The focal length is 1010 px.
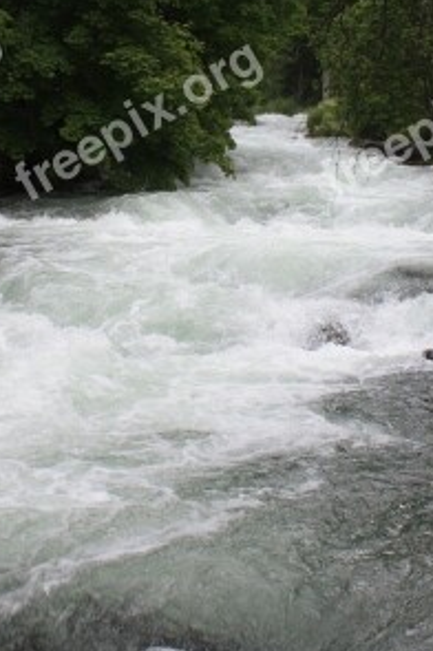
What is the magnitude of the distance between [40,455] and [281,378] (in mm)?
2653

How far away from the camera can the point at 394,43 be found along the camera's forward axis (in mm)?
23743

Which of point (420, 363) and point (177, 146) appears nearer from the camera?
point (420, 363)

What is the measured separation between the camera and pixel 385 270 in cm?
1177

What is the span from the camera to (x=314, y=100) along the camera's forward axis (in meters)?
49.5

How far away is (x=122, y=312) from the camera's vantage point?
10829 millimetres

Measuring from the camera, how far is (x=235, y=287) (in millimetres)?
11591

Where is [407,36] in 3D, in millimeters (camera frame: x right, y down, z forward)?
(4572, -6877, 23470)

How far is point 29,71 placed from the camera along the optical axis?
1862 centimetres

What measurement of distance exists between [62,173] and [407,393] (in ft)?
41.6

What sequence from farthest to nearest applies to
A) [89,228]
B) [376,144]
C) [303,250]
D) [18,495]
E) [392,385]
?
[376,144] > [89,228] > [303,250] > [392,385] > [18,495]

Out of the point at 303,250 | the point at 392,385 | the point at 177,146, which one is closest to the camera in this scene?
the point at 392,385

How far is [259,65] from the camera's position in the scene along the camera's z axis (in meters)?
23.2

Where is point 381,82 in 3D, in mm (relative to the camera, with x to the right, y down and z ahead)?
(4211, -6180, 25242)

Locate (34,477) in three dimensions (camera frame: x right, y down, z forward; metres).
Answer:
(-1.23, 1.01, 6.94)

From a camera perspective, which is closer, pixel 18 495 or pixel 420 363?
pixel 18 495

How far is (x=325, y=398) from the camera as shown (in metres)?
8.64

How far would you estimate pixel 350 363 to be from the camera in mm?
9653

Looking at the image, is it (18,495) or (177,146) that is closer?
(18,495)

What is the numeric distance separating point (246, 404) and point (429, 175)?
15.2 m

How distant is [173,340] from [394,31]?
50.4 ft

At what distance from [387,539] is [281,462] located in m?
1.23

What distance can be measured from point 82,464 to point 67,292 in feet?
14.6
